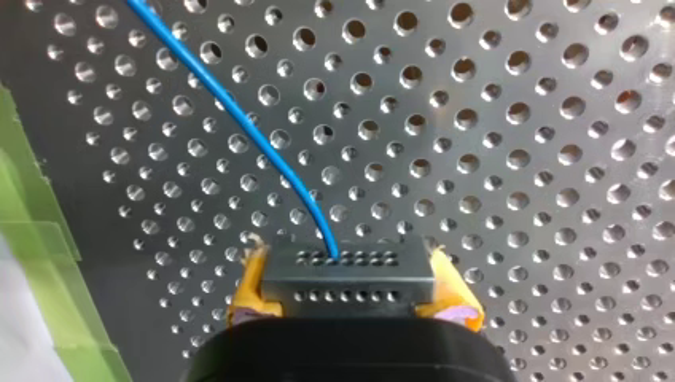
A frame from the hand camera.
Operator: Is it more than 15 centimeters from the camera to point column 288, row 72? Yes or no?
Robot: Yes
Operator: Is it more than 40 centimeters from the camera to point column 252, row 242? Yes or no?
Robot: No
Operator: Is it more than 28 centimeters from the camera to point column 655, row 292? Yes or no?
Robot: No
